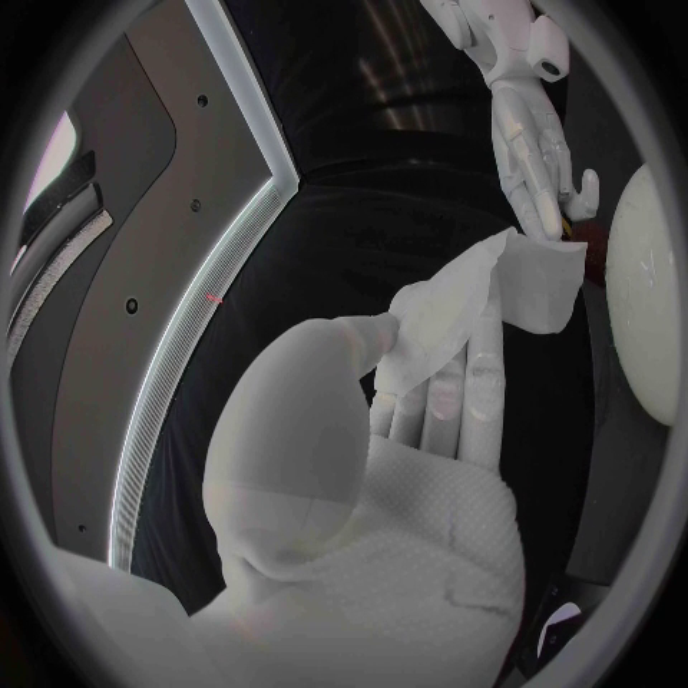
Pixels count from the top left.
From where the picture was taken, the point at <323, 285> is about 858 millimetres away.
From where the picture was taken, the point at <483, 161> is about 675 millimetres away.
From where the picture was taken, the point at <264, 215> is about 1225 millimetres away.
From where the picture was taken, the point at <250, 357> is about 885 millimetres away.
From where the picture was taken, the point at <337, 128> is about 939 millimetres away.
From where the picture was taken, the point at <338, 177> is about 1146 millimetres away.
